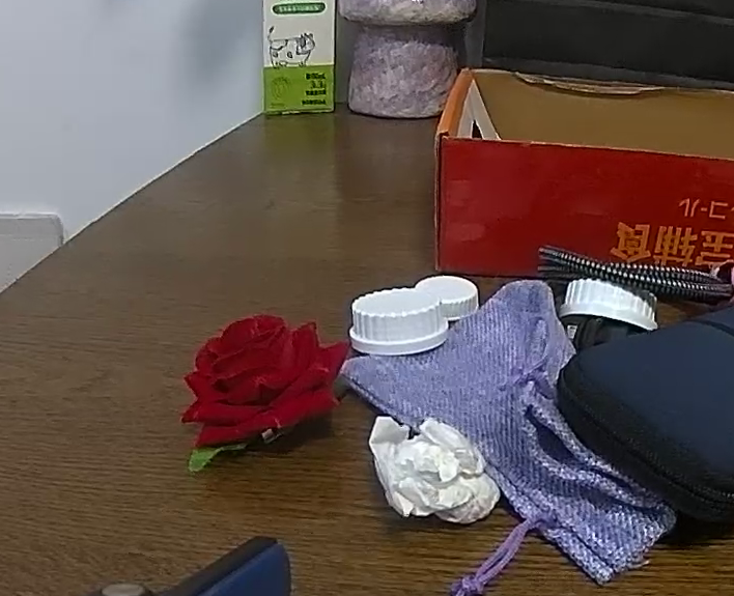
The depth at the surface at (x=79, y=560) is 219 millimeters.
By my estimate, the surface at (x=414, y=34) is 715 millimeters from the camera.
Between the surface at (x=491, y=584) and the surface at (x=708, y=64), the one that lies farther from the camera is the surface at (x=708, y=64).
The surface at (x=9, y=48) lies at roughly 945 millimeters from the camera.
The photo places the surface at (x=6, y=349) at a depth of 345 millimeters.
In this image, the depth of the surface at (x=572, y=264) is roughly 305 millimeters.
